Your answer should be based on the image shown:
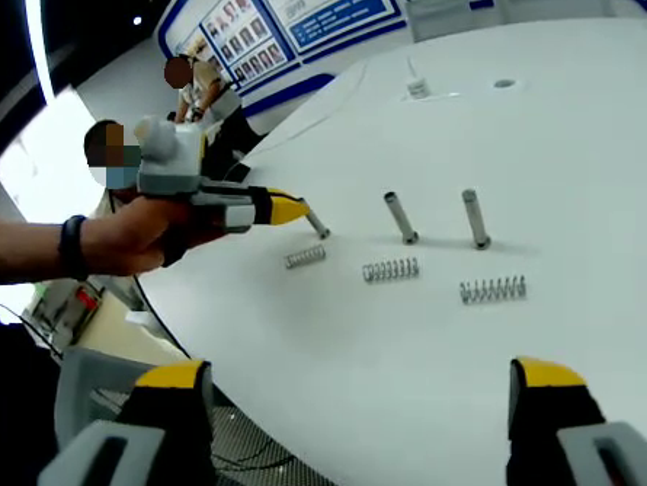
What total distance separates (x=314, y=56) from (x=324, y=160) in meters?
2.55

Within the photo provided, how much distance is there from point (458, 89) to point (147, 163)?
1.724 ft

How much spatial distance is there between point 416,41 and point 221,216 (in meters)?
1.97

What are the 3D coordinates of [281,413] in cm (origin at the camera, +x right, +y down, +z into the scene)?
(-4.0, 14.7, 23.4)

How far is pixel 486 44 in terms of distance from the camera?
0.61 meters

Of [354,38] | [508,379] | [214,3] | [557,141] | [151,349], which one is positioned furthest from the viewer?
[214,3]

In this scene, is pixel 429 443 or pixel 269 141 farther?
pixel 269 141

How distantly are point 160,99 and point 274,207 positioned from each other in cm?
457.8

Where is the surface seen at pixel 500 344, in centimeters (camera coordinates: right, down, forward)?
(12.0, 7.3, 17.9)

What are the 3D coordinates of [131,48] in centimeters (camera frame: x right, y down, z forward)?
(-297.3, -273.2, 318.9)

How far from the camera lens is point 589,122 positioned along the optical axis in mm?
251

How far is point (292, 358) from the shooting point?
0.27 metres

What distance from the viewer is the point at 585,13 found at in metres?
0.48

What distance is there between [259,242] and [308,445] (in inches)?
12.22

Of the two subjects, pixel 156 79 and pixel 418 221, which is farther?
pixel 156 79

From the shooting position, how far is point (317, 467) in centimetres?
18.5

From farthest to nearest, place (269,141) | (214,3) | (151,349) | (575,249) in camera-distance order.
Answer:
1. (214,3)
2. (151,349)
3. (269,141)
4. (575,249)

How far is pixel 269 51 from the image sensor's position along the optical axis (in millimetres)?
2714

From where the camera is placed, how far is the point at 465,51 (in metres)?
0.64

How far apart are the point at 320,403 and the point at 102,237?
0.24 meters

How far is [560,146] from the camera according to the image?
0.26 meters

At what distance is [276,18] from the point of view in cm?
231.4
